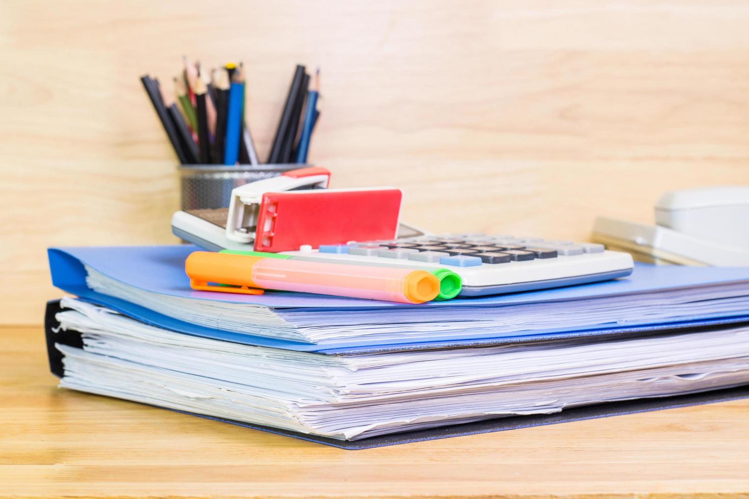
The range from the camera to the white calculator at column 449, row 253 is 47.8 cm.
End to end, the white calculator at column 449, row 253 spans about 19.0 cm.
